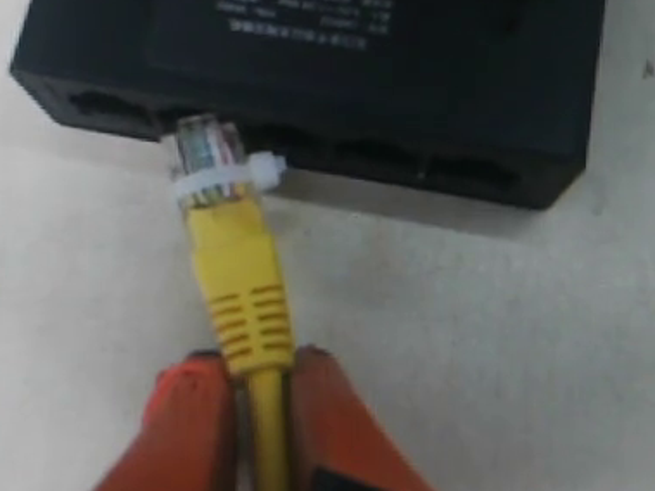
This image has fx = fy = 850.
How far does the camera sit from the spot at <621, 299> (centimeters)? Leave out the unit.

12.8

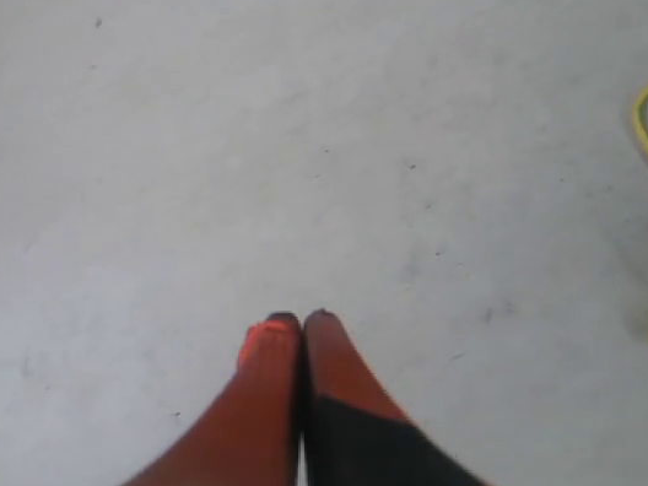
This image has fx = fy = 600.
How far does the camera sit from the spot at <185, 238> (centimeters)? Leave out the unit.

32.5

